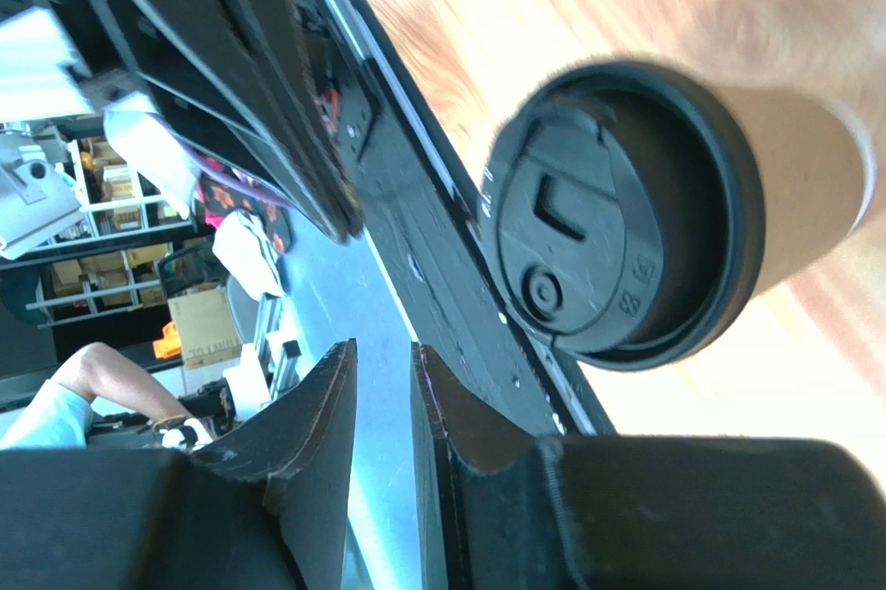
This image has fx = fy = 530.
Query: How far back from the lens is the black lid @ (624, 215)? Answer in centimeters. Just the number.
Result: 12.7
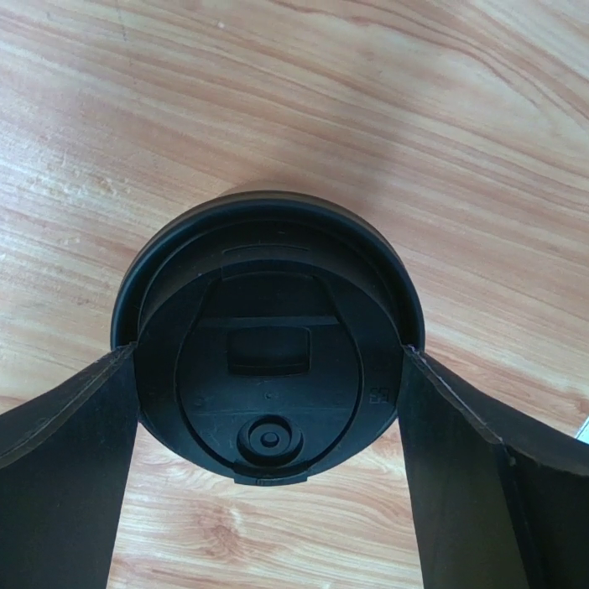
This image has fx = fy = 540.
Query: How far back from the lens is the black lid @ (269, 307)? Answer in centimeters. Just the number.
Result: 13.4
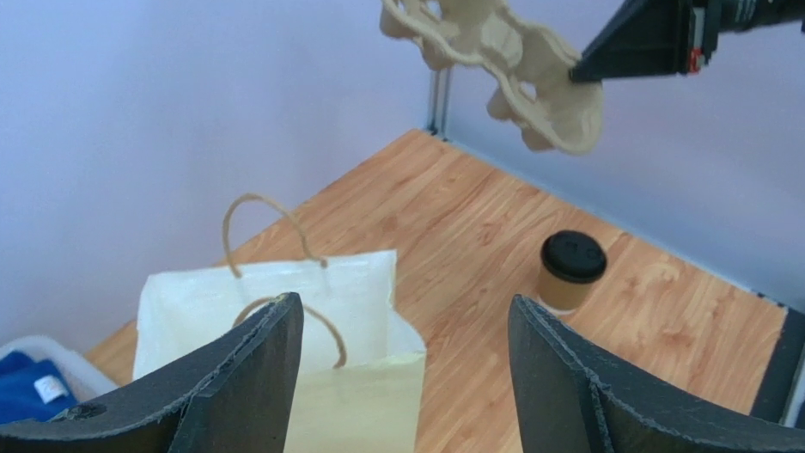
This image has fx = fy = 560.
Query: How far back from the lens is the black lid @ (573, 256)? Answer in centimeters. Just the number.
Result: 73.4
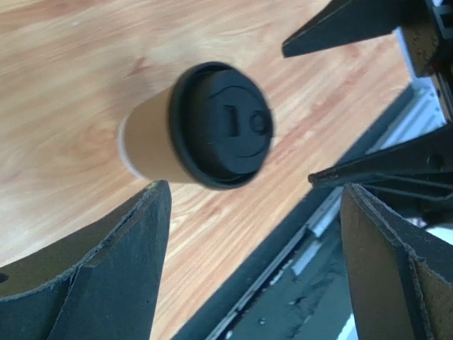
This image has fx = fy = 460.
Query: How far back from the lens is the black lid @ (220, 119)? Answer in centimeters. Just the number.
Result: 29.9
